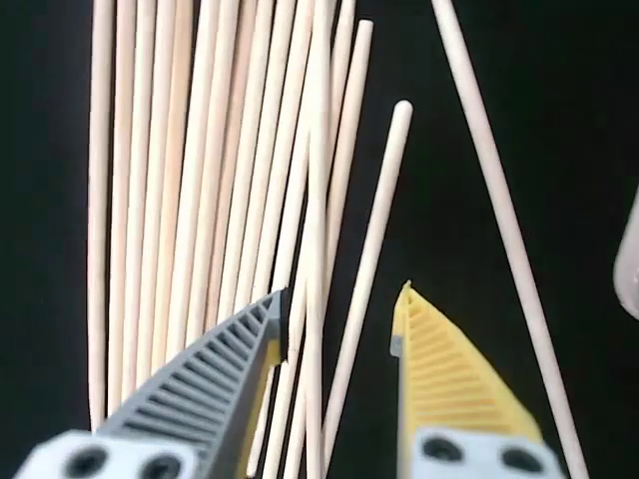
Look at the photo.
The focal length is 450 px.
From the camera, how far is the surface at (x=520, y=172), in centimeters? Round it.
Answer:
15
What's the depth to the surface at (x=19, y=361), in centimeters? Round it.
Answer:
18
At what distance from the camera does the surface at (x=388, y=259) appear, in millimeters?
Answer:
159
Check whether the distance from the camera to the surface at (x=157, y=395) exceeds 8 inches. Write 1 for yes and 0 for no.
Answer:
0
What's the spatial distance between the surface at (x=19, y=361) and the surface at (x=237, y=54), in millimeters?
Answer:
148
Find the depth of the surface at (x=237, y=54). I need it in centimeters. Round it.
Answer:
15
